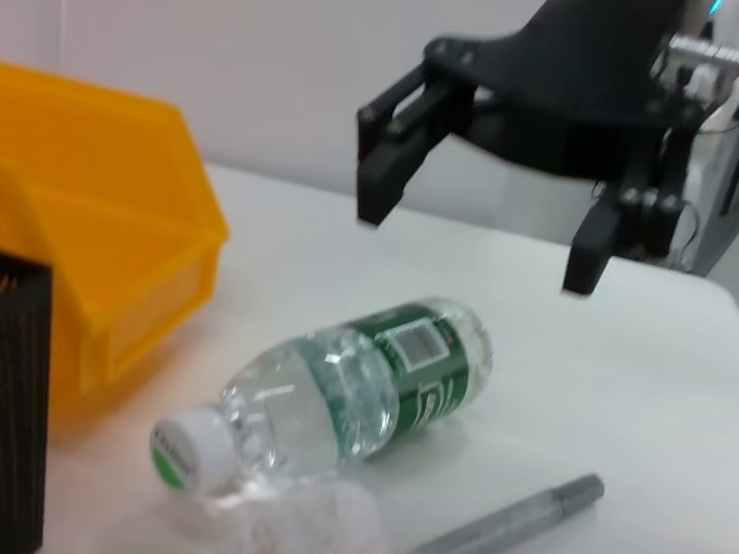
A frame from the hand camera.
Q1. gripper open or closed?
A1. It's open, with the two black fingers spread apart.

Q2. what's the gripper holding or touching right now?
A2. Nothing, the gripper is empty and isn't touching anything.

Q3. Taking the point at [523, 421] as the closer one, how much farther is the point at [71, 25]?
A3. approx. 31.2 cm

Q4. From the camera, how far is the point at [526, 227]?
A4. approx. 263.0 cm

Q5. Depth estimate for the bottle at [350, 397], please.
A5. approx. 36.4 cm

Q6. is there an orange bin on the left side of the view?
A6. Yes, there's an orange plastic bin on the left.

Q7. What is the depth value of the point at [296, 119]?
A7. approx. 79.1 cm

